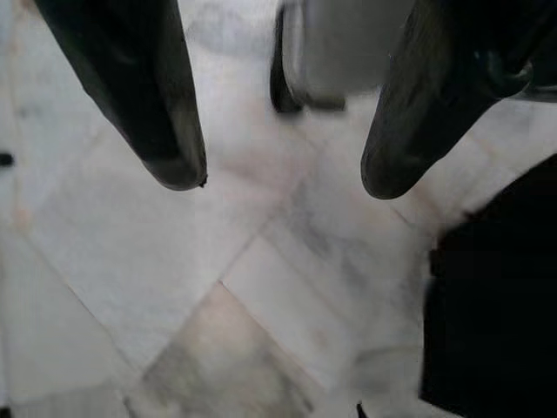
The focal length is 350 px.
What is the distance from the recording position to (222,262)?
637mm

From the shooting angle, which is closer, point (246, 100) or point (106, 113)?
point (106, 113)

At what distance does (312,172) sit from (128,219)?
0.337 meters

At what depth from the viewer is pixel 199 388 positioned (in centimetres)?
63.2

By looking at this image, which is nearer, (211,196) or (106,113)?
(106,113)

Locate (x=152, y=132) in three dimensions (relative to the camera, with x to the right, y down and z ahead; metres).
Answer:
(-0.024, -0.014, 0.067)

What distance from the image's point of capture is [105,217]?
0.619m

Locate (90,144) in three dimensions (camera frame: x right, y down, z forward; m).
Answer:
(-0.325, -0.105, 0.609)

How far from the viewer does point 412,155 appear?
7.6 centimetres

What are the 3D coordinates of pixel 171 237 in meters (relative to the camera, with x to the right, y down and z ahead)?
(-0.191, 0.056, 0.630)

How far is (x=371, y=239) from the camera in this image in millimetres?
653

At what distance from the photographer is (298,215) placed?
643 mm

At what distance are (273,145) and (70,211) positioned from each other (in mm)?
372

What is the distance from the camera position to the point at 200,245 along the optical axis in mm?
634

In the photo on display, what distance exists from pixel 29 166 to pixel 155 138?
676 millimetres

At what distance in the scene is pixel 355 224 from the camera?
650mm

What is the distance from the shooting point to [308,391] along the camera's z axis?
0.647m

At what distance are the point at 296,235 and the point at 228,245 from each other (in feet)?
0.405

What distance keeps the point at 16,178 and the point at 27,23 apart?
0.851 feet

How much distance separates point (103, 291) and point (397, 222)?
1.782 ft
